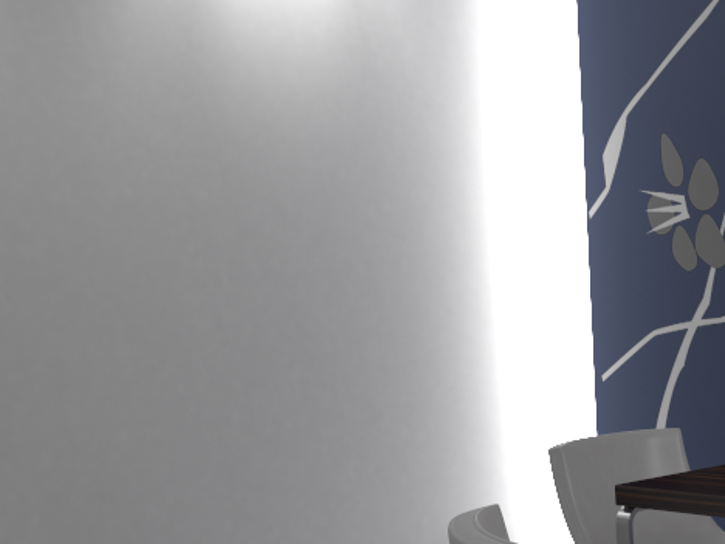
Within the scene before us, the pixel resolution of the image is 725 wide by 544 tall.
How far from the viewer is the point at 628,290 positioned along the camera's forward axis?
584 cm

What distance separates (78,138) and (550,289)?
7.67 feet

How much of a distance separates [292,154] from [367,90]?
47cm

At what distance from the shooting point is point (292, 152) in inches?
217

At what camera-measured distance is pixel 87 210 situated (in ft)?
16.4

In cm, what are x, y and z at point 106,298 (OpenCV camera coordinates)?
(-91, 10, 503)

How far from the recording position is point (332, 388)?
18.3ft

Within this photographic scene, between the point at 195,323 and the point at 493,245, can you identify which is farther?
the point at 493,245

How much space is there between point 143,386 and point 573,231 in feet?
7.52

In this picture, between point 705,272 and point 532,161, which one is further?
point 532,161

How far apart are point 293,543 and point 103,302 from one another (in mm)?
1226

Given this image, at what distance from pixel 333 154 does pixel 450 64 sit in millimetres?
754

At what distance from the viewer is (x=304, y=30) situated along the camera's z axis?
18.3 feet

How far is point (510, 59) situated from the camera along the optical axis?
6.21 metres

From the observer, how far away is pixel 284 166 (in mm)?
5484

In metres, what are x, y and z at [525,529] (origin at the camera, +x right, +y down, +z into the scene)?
(0.74, 1.16, 6.15)

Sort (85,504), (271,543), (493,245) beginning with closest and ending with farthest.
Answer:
(85,504) < (271,543) < (493,245)

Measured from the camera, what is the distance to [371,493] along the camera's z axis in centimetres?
566

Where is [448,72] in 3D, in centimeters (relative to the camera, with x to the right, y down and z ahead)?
(38, -87, 600)

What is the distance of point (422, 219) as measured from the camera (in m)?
5.88

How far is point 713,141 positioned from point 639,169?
419 mm

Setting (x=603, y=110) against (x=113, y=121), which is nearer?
(x=113, y=121)

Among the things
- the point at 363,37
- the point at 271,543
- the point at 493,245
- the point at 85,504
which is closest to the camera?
the point at 85,504
